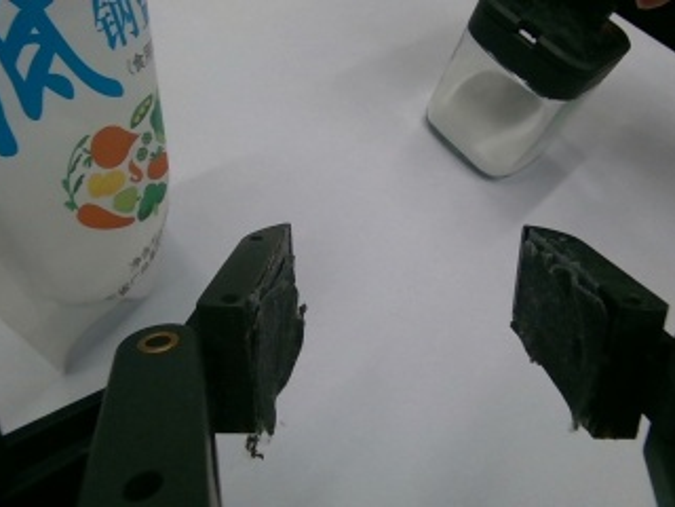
I'd like the distance from the camera to the spot at (26, 89).
4 in

The spot at (610, 214) and the spot at (26, 89): distance?
12 in

Depth check: is the spot at (534, 459) in front of the spot at (610, 214) from the camera's point of view?
Yep

